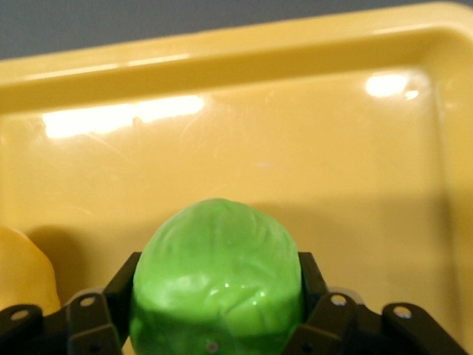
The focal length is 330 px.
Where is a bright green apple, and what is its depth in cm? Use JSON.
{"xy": [217, 275], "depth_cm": 11.0}
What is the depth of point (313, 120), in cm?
19.8
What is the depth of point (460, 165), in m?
0.181
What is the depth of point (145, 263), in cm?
12.0
